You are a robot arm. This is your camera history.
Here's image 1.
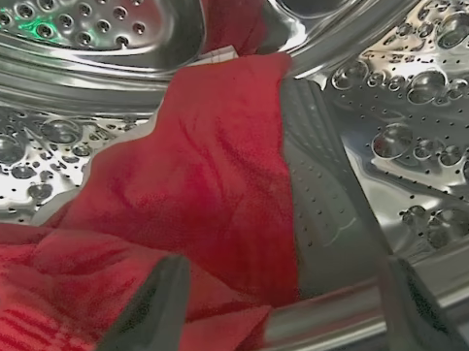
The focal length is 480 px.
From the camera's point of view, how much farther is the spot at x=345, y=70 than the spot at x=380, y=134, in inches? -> 1.6
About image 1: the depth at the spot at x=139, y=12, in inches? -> 12.8
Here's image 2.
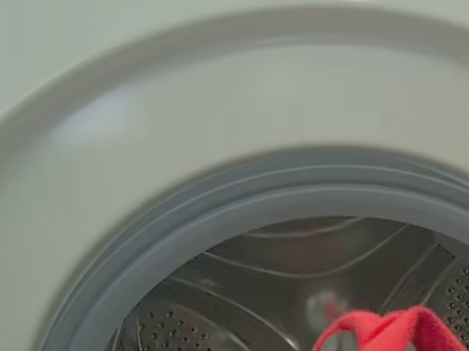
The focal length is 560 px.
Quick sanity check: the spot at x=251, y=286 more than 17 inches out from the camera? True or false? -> True.
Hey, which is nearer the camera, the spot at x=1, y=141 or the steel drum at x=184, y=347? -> spot at x=1, y=141
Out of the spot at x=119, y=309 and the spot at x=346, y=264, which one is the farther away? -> spot at x=346, y=264
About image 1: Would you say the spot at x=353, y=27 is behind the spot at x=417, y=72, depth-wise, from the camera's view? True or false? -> True.
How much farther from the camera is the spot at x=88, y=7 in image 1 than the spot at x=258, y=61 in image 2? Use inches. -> 1.9
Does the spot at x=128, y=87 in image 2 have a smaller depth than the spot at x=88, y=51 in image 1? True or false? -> True.
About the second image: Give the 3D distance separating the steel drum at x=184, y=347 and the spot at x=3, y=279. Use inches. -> 16.4
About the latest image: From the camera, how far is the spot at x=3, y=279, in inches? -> 11.8
